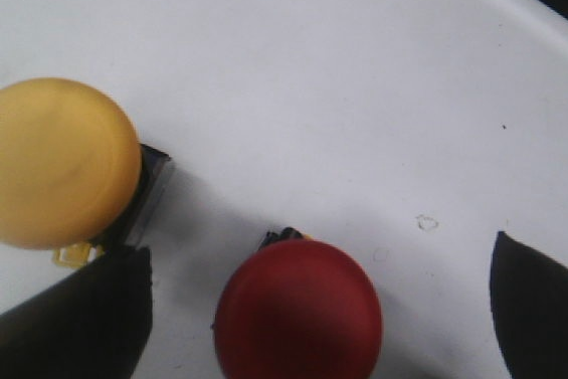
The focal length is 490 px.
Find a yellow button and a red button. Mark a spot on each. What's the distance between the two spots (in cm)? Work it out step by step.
Yellow button: at (70, 150), depth: about 10.9 cm
Red button: at (298, 321), depth: about 11.0 cm
Offset across the image: about 6.2 cm
Depth offset = 11.0 - 10.9 = 0.1 cm
Straight-line distance = sqrt(offset across the image^2 + depth offset^2) = sqrt(6.2^2 + 0.1^2) = 6.2 cm
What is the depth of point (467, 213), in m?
0.202
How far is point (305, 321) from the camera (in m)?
0.111
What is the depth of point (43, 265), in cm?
17.1
